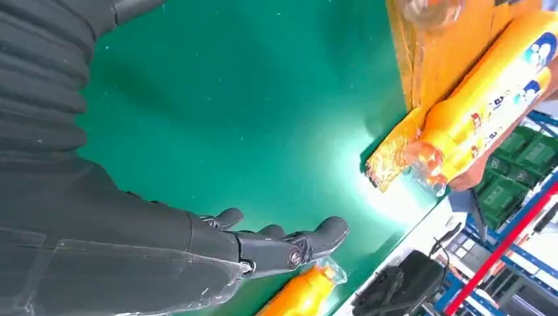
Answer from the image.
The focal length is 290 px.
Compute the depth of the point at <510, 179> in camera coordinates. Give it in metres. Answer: 2.598
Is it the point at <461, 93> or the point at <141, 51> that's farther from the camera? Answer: point at <461, 93>
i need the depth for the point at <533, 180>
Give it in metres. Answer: 2.549
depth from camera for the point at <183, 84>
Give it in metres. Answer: 0.226
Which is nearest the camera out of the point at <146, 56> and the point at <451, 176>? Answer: point at <146, 56>
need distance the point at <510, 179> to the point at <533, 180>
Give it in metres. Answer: 0.174
